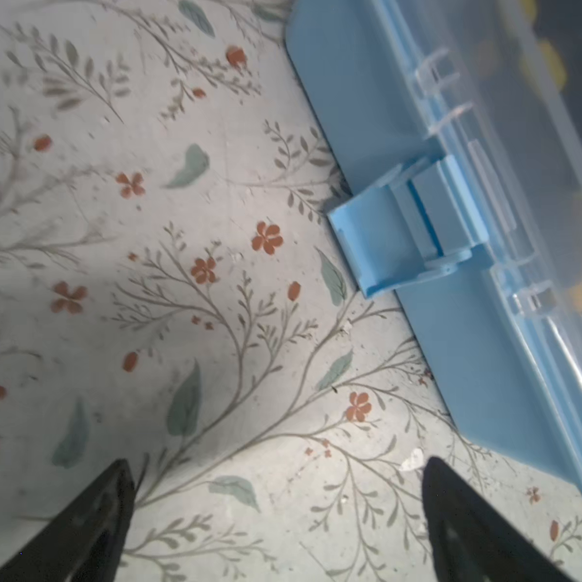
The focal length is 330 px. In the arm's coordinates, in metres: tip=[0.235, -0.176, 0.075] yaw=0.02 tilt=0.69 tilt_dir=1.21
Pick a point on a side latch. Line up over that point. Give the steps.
Side latch: at (391, 240)
Where the gripper would land: (234, 430)
Gap right in the image ≈ 0.066 m
Gap up in the image ≈ 0.082 m
Image right, in the arm's axes = (cos(yaw), sin(yaw)) = (cos(0.02), sin(0.02)) = (1.000, 0.020)
Image up, in the arm's axes = (-sin(yaw), cos(yaw)) = (-0.020, 1.000)
Move = gap right × image right + gap up × image up = 0.066 × (1.000, 0.020) + 0.082 × (-0.020, 1.000) = (0.064, 0.083) m
Target = tip + move = (0.235, -0.176) + (0.064, 0.083) = (0.299, -0.093) m
Distance to move = √(0.064² + 0.083²) = 0.105 m
Lined up before the move (within 0.02 m)? 0.105 ≥ 0.02, so no
